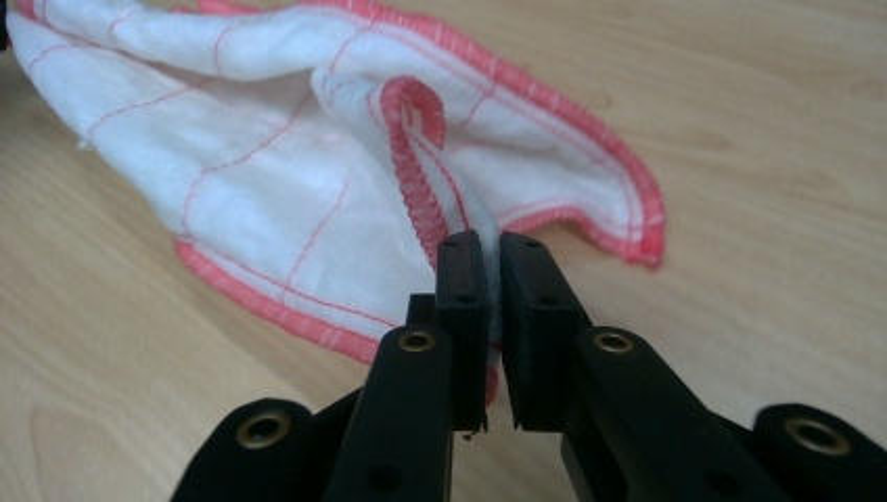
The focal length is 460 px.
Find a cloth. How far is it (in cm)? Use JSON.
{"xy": [321, 132], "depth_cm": 18.0}
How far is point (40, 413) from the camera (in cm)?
15.0
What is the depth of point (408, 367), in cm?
6.7
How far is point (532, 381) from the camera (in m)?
0.08
